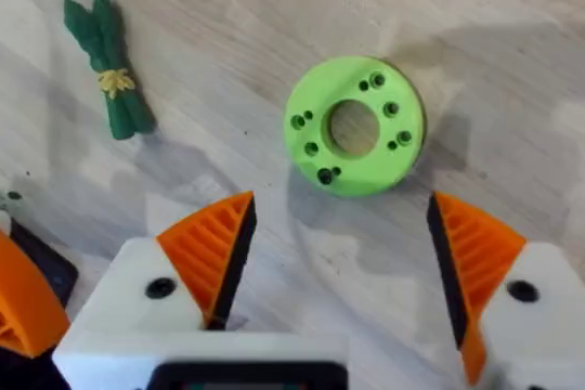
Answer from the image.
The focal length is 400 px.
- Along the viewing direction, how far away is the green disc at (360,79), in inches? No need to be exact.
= 9
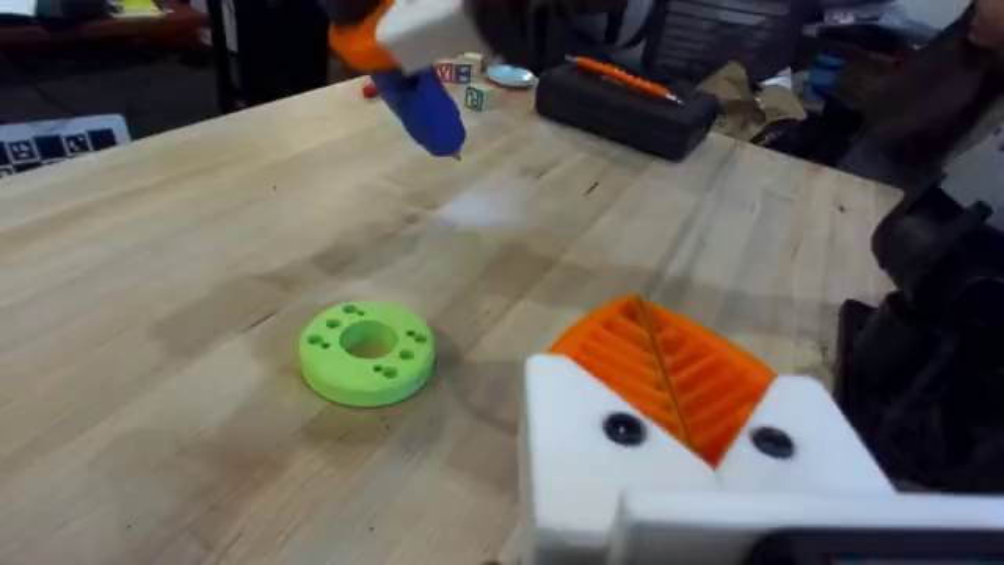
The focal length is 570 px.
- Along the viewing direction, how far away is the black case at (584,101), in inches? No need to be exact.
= 31
